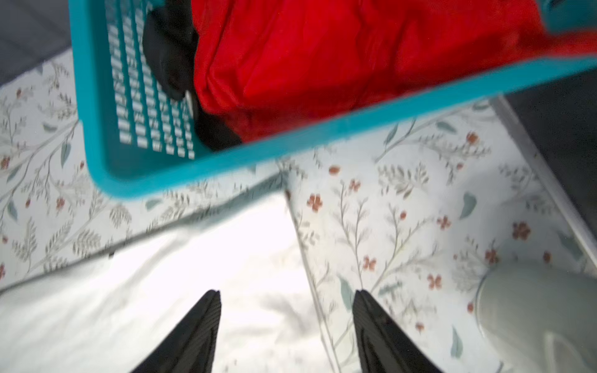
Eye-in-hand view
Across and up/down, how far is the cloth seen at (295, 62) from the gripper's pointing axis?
Move 1.0 centimetres right and 9.3 centimetres up.
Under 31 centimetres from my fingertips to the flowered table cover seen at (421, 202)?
Yes
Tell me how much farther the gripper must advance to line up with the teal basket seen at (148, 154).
Close to 10.7 centimetres.
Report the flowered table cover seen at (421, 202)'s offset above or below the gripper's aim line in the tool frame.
Move the gripper 2.7 centimetres down.
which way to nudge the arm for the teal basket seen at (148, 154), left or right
Looks like left.
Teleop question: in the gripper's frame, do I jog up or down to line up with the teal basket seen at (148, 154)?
You'd move up.
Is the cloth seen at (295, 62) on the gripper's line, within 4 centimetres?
No
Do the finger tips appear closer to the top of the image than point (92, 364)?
Yes.
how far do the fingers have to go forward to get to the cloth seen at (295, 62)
About 16.7 centimetres along the axis.
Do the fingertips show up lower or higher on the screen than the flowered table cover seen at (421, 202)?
In the image, the fingertips appear lower than the flowered table cover seen at (421, 202).
